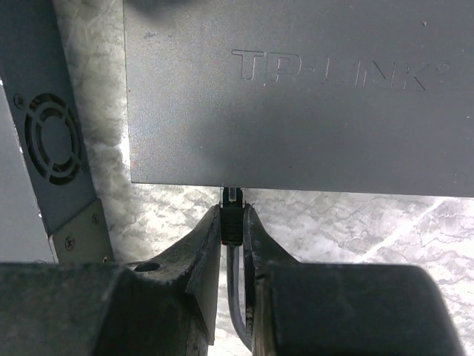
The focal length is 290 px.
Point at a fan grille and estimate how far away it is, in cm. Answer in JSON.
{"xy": [52, 129], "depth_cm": 11.5}
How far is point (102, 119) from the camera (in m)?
0.138
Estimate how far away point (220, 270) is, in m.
0.164
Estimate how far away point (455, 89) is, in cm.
11.6
